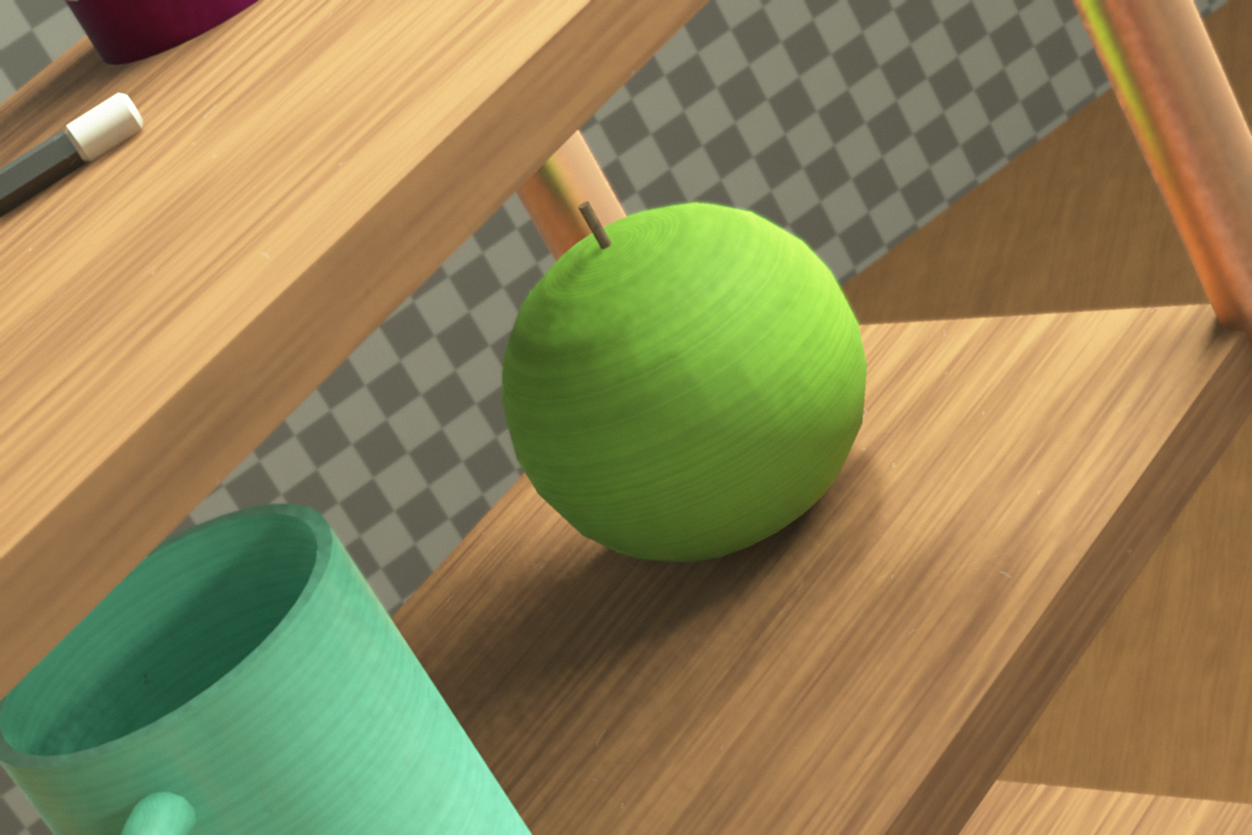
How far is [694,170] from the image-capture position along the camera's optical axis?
3.873m

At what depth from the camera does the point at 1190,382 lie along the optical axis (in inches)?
21.29

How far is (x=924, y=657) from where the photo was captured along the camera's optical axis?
1.659 feet

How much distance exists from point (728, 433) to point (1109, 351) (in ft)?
0.295

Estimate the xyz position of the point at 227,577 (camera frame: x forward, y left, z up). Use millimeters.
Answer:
(511, 75, -30)

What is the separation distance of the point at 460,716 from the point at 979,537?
0.118 m

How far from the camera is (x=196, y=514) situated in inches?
144.54

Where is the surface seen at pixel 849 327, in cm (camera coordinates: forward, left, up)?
(55.3, -4.6, 1.8)

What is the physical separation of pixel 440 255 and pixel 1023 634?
153mm

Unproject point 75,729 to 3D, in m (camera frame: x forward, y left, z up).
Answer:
(0.502, 0.102, -0.058)

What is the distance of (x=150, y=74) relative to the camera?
20.32 inches

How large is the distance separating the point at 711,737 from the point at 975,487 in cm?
7.8

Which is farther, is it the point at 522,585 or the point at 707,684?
the point at 522,585

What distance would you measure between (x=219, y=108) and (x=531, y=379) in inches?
3.95

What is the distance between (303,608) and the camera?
1.502 ft

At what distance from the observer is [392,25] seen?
46.4 cm

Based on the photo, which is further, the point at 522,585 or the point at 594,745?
the point at 522,585

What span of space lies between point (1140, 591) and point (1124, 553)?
254.6 cm

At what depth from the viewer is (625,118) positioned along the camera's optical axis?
149.96 inches

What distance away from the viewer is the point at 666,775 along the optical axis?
20.25 inches

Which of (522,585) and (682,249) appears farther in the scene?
(522,585)
